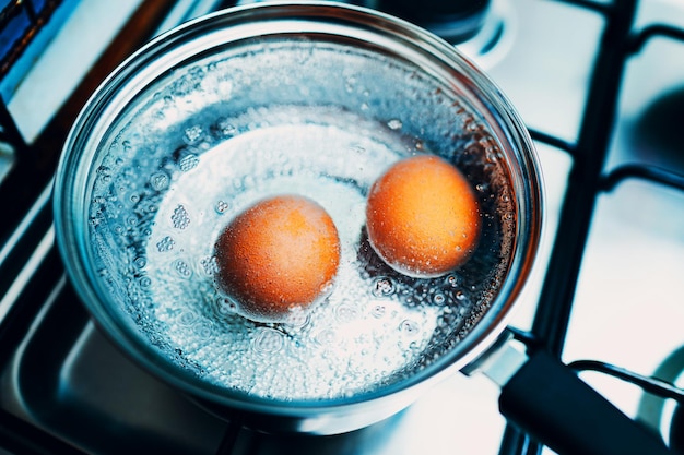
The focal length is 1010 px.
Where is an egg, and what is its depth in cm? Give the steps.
Location: (278, 256)
Endpoints: (235, 302), (322, 207)
Apparent size = √((322 - 235)² + (302 - 207)²) = 129 px
Actual size ≈ 4.9 cm
Distance from the camera = focal length · actual size / apparent size = 1010 · 4.9 / 129 = 38.4 cm
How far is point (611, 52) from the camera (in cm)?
48.2
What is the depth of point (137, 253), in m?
0.392
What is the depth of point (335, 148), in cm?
43.1
